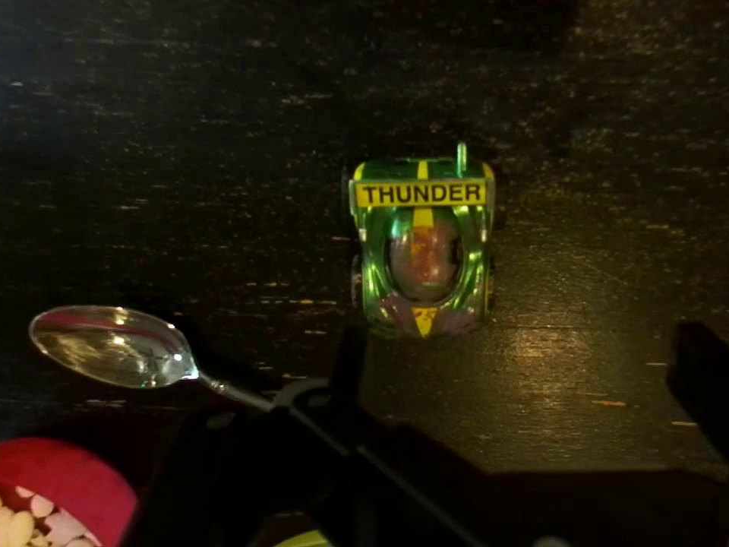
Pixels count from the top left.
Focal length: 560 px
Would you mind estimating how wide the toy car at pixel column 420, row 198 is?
0.050 meters.

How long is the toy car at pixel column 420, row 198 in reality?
0.070 meters.

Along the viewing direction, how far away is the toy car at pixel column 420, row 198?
0.206 meters.

